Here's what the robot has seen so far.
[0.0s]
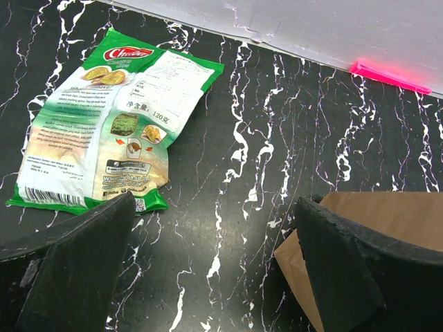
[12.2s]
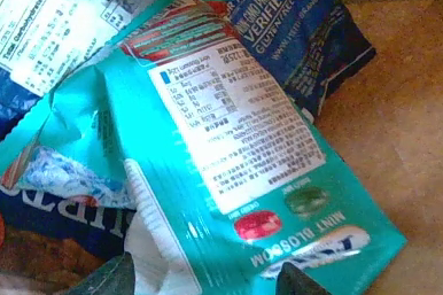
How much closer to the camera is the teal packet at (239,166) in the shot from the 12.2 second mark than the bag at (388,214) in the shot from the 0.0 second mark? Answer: 6.8 centimeters
